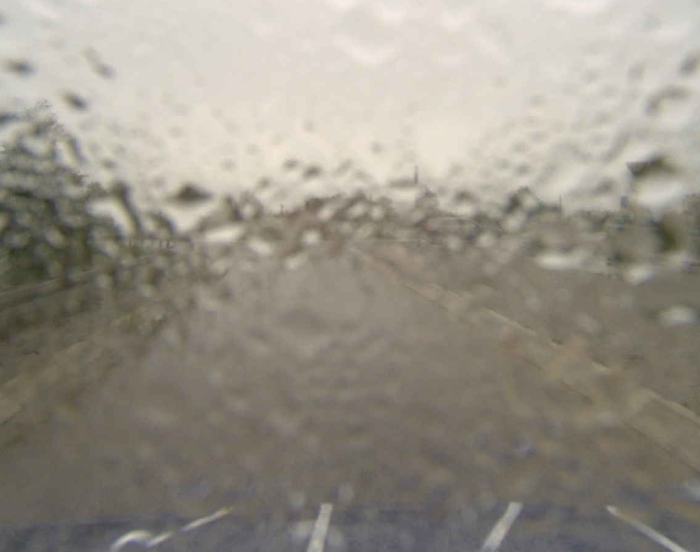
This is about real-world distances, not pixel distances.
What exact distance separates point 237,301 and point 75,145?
52.7 ft

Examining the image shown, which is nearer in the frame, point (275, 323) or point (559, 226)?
point (275, 323)

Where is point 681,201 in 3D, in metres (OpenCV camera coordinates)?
(24.04, -5.56, 41.38)

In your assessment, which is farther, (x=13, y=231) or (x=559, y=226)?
(x=559, y=226)

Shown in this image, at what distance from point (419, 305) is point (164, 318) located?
14.4ft

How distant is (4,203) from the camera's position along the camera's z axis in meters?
20.0

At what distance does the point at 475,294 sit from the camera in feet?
32.3

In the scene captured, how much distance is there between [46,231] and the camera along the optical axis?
21047mm

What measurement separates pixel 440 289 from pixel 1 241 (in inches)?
695

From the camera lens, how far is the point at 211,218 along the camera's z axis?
69.9 meters

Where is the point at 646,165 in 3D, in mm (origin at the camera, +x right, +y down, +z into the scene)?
(12528, -4767, 23969)

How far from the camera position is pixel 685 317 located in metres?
7.52

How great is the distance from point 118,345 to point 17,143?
18030 mm

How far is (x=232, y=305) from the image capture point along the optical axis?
35.2ft

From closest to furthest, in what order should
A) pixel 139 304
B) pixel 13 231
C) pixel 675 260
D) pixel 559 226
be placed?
pixel 139 304, pixel 675 260, pixel 13 231, pixel 559 226

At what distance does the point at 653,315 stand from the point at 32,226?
20776 mm

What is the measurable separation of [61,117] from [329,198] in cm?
2338

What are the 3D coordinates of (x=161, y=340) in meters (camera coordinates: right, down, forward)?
(-2.70, 0.90, 7.91)

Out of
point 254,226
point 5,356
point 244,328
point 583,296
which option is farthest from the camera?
point 254,226

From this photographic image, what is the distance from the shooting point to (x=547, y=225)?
210ft

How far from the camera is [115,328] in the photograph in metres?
7.77

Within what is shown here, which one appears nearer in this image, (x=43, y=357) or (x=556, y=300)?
(x=43, y=357)

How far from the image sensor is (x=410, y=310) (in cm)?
954
